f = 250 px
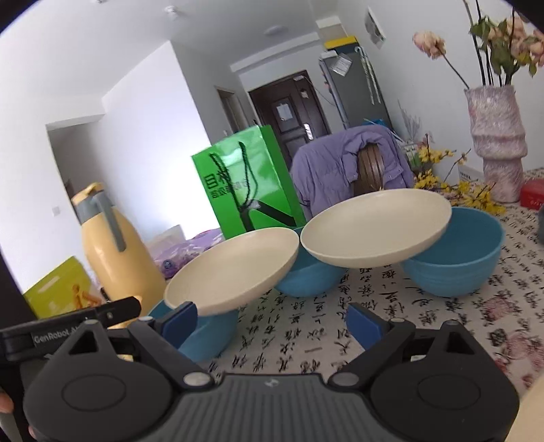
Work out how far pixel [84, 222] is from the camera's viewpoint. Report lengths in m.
The depth is 0.42 m.
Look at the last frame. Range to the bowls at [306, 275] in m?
Around 0.31 m.
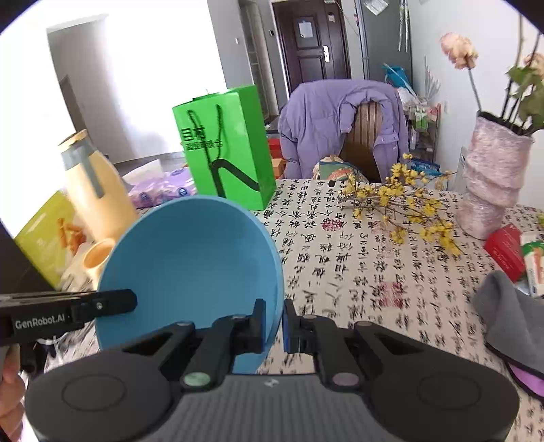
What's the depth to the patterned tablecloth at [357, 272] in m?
The depth is 0.40 m.
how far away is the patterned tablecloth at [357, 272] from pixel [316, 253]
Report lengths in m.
Around 0.08 m, point to point.
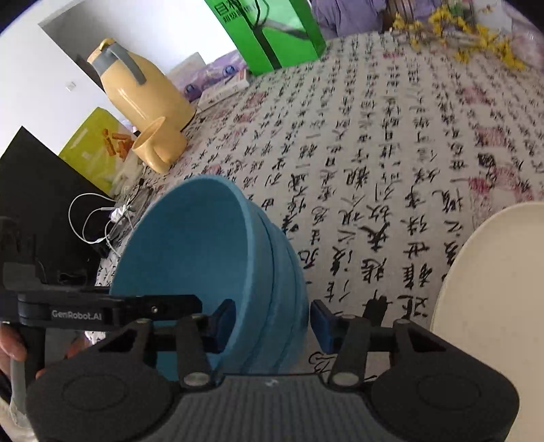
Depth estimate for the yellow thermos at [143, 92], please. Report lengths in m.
Its depth is about 0.42 m.
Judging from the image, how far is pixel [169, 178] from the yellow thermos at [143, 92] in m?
Looks like 0.23 m.
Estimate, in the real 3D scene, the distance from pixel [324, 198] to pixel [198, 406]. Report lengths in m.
Roughly 0.22 m.
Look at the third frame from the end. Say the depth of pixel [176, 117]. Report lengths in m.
It's about 2.45 m away.
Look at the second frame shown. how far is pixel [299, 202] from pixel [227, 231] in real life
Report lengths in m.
Best guess: 0.42 m.
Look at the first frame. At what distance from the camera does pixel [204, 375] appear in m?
It's about 0.06 m away.
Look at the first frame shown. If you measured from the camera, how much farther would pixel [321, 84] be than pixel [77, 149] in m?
Around 0.91 m deeper.
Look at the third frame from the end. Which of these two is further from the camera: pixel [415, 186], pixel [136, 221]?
Looks like pixel [136, 221].
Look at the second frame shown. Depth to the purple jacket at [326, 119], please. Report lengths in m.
The camera is 0.96 m from the purple jacket at [326, 119].
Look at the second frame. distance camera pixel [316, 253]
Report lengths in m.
Roughly 0.44 m from the viewpoint.
